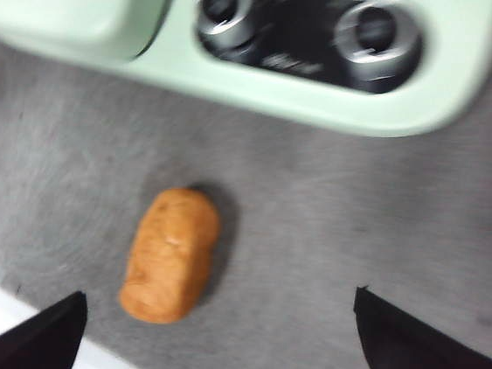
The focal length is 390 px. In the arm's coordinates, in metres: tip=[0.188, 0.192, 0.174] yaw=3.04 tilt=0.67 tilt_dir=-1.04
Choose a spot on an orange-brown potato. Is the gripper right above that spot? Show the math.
Orange-brown potato: pixel (169, 261)
Spot straight below the gripper: (317, 287)
Error right in the picture ≈ -0.081 m
Error up in the picture ≈ 0.015 m
Picture right, in the arm's axes = (cos(yaw), sin(yaw)) = (cos(3.04), sin(3.04)) = (-0.995, 0.101)
Picture up, in the arm's axes = (-sin(yaw), cos(yaw)) = (-0.101, -0.995)
Move = error right · picture right + error up · picture up = -0.081 · (-0.995, 0.101) + 0.015 · (-0.101, -0.995) = (0.079, -0.023) m
Goal = tip + move = (0.188, 0.192) + (0.079, -0.023) = (0.267, 0.169) m
Distance to move = √(0.079² + (-0.023)²) = 0.082 m
Lined up (within 0.02 m)? 0.082 ≥ 0.02, so no
